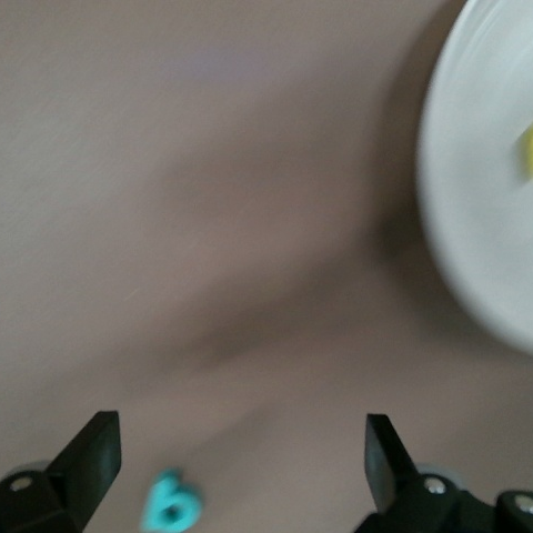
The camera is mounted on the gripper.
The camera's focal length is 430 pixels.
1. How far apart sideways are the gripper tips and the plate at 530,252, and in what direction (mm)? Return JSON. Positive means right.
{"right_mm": 137}
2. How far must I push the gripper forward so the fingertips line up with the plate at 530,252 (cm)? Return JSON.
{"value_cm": 5.2}
